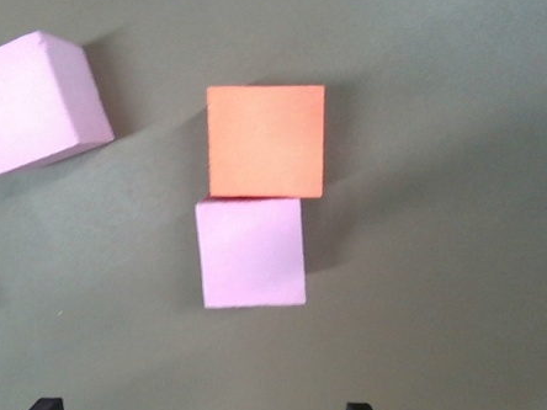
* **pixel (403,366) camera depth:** 34.6 cm
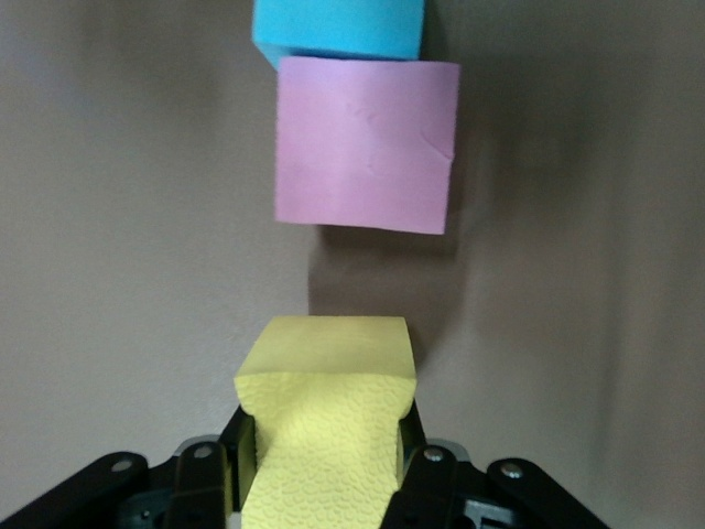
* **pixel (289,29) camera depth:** 14.9 cm
